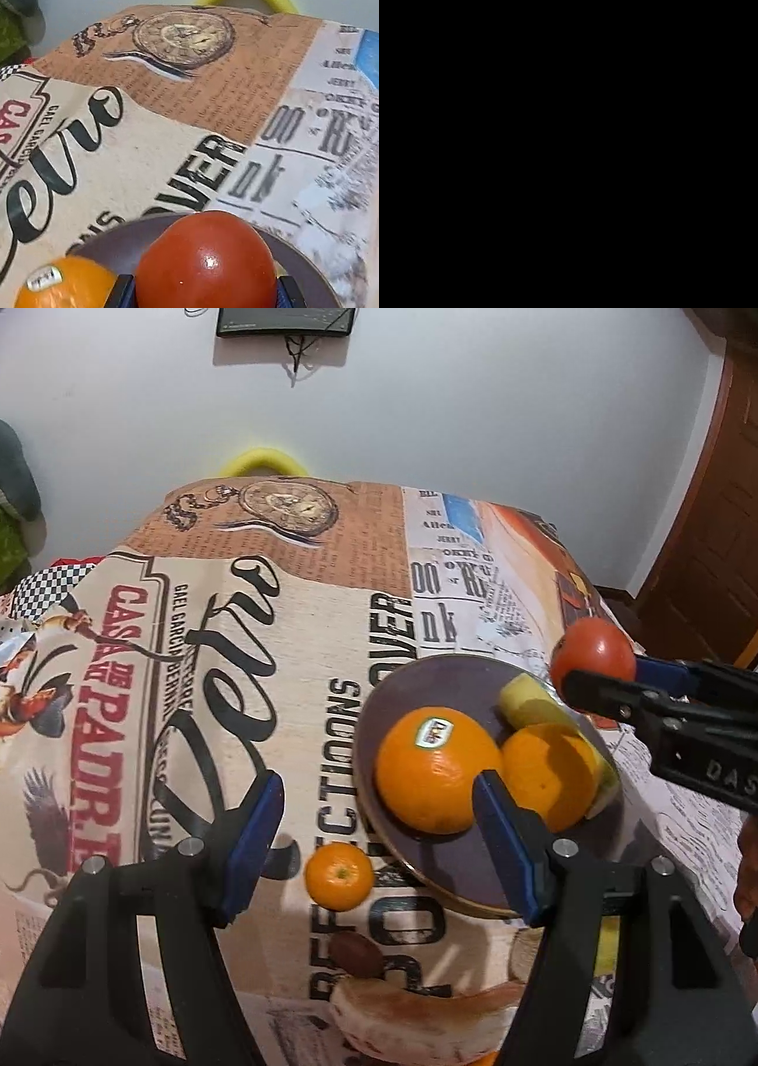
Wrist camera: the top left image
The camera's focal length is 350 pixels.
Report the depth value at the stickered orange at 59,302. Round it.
The stickered orange at 59,302 sits about 15 centimeters away.
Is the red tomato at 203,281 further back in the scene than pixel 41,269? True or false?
false
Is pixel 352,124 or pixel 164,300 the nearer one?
Should be pixel 164,300.
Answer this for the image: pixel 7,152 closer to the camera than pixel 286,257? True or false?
false
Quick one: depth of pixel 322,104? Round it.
34 centimeters, roughly.
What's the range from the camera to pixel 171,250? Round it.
About 10 centimeters.
